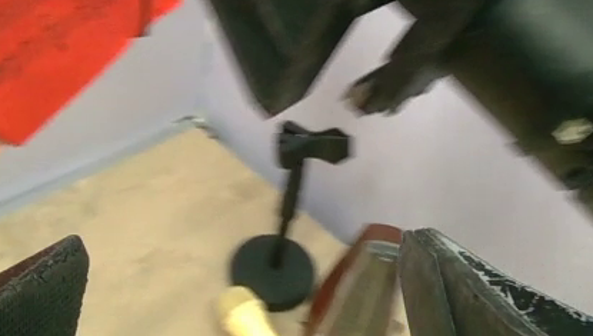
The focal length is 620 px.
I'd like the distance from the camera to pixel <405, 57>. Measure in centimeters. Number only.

18.1

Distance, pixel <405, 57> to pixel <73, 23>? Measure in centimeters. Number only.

17.6

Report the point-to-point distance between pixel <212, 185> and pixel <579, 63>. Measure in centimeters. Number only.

73.8

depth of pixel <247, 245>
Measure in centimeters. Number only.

78.0

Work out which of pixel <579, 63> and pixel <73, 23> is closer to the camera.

pixel <579, 63>

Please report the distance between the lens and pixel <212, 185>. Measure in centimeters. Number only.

87.2

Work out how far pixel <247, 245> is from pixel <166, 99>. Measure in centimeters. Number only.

28.3

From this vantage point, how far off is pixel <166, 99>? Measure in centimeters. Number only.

92.6

